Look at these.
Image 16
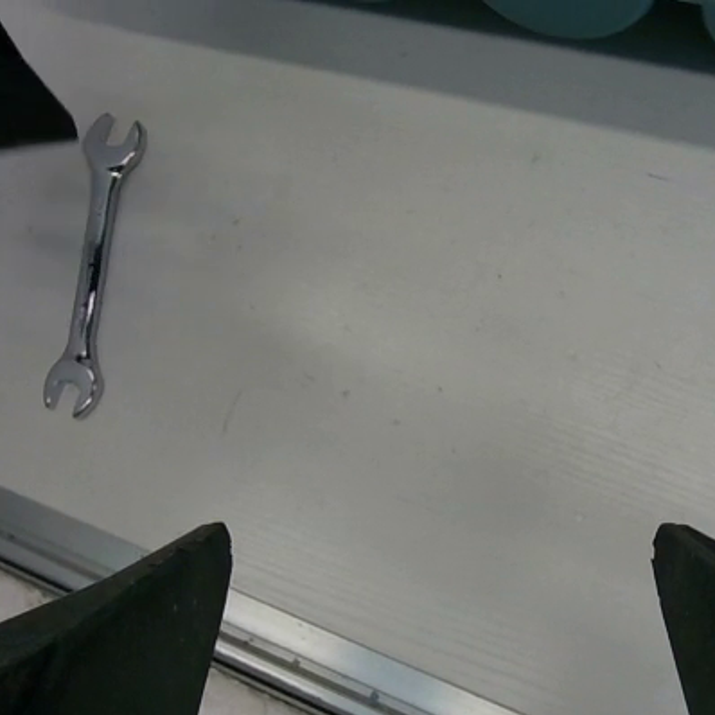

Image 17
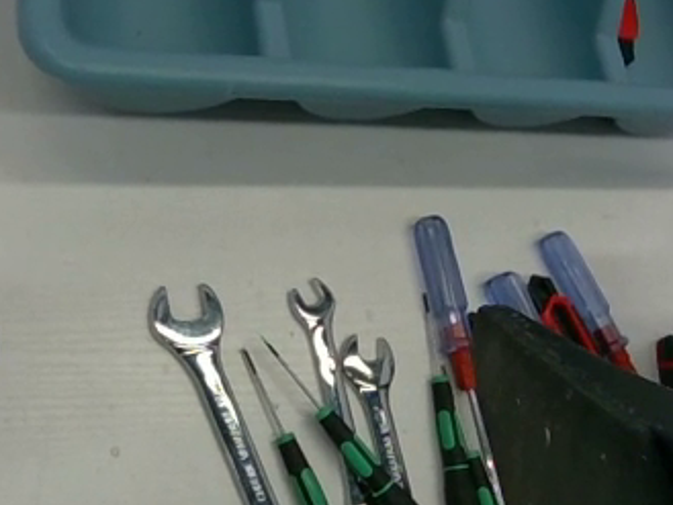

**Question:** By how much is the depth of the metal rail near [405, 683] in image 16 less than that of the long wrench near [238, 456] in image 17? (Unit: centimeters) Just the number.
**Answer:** 5.4

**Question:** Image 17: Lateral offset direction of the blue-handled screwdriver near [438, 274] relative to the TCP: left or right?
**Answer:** right

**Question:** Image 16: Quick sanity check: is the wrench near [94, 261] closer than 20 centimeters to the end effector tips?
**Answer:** Nope

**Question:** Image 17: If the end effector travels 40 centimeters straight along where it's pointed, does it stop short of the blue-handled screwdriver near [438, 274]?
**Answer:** Nope

